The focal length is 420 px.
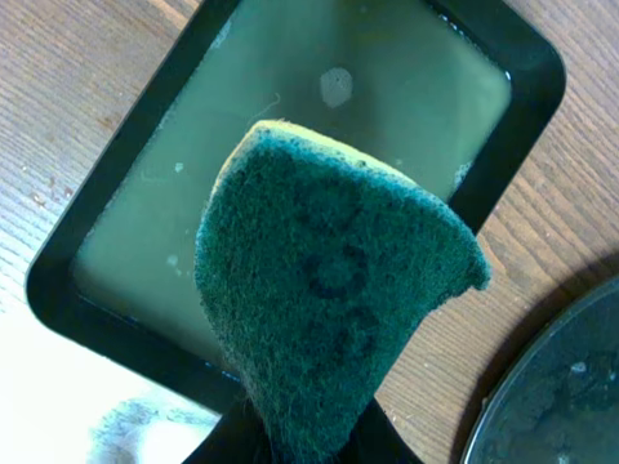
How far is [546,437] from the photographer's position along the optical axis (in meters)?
0.315

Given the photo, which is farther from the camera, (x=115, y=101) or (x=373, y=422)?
(x=115, y=101)

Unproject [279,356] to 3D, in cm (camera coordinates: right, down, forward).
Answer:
(-0.5, 1.9, 6.3)

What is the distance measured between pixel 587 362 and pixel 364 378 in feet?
1.064

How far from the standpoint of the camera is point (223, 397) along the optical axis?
0.781 feet

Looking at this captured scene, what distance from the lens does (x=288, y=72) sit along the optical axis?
0.241 metres

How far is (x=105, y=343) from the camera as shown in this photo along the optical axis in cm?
21.0

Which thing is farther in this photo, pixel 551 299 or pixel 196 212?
pixel 551 299

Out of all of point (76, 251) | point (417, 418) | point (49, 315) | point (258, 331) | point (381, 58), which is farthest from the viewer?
point (417, 418)

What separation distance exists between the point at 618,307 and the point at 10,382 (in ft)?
1.333

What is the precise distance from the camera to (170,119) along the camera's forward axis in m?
0.230

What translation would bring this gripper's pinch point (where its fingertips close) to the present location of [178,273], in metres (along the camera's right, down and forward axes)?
(-0.074, -0.010, 0.147)

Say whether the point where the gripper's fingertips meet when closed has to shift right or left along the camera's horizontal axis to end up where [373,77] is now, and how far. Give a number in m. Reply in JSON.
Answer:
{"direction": "right", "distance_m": 0.040}

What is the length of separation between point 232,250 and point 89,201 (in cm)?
17.5

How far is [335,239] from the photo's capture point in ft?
0.199

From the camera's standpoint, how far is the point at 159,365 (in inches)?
8.93

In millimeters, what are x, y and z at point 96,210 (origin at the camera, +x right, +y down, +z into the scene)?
(-113, -11, 218)

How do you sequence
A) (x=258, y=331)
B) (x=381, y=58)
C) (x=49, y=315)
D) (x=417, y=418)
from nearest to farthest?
(x=258, y=331), (x=49, y=315), (x=381, y=58), (x=417, y=418)

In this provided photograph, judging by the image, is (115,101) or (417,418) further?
(417,418)

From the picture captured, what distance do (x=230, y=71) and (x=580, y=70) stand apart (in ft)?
0.775

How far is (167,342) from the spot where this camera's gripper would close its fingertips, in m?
0.173

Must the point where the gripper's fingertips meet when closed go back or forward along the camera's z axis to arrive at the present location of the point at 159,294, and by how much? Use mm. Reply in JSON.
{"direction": "forward", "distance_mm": 146}

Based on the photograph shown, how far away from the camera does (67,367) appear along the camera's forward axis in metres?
0.239

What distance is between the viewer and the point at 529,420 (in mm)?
308

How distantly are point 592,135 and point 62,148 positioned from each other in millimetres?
341

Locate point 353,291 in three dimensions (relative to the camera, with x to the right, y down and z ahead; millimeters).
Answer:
(7, 9, 62)

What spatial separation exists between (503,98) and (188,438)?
29.6cm
